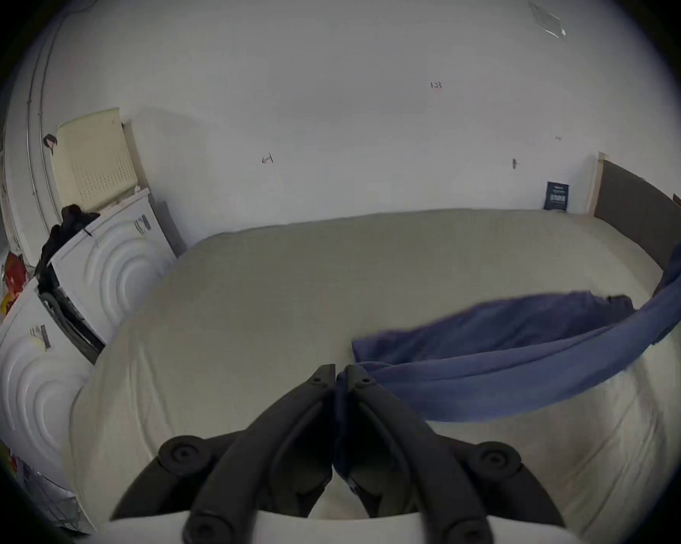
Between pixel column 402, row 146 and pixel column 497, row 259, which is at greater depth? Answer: Pixel column 402, row 146
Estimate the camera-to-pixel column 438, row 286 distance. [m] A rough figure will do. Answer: 0.41 meters
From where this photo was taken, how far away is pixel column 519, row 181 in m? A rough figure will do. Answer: 0.66 meters
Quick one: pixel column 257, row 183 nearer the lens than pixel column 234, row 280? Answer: Nope
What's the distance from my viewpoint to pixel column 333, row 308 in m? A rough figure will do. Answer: 0.41 meters
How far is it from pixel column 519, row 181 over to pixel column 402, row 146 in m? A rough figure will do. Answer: 0.54 meters
